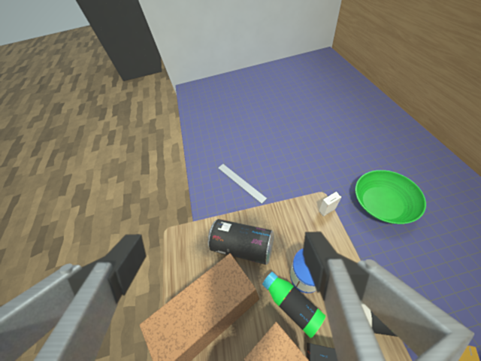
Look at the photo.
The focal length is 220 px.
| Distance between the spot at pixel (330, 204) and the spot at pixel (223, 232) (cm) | 22.2 |
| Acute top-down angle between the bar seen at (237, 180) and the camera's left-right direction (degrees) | 46 |
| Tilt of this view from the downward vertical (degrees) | 36 |
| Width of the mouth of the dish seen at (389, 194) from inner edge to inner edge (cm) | 12.6 |
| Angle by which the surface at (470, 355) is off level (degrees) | 0 |
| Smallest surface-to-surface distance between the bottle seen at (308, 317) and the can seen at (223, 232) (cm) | 1.6 |
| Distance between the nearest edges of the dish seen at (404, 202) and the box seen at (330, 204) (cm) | 4.0 |
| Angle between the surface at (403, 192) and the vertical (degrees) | 41 |
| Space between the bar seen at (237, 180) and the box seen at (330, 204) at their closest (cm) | 12.0 |
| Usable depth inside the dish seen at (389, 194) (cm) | 3.2 |
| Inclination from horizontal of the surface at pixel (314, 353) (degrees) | 3 |
